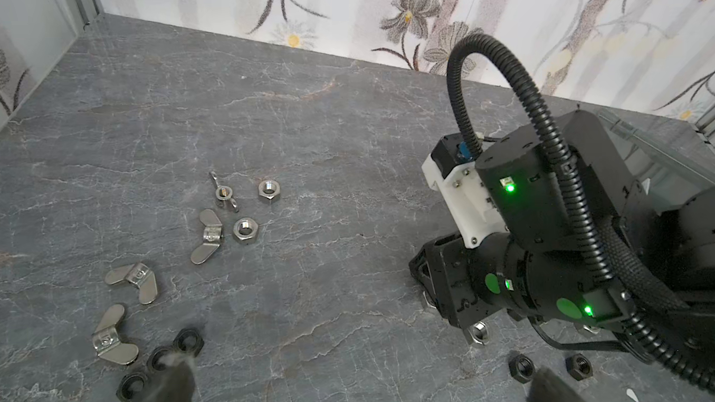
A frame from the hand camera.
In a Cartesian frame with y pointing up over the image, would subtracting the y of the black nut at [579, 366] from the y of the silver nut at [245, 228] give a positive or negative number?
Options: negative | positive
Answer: positive
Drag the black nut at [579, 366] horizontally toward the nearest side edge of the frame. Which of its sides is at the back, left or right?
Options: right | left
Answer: left
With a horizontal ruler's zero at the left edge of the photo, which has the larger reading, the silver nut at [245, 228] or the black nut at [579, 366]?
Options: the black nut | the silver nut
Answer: the black nut
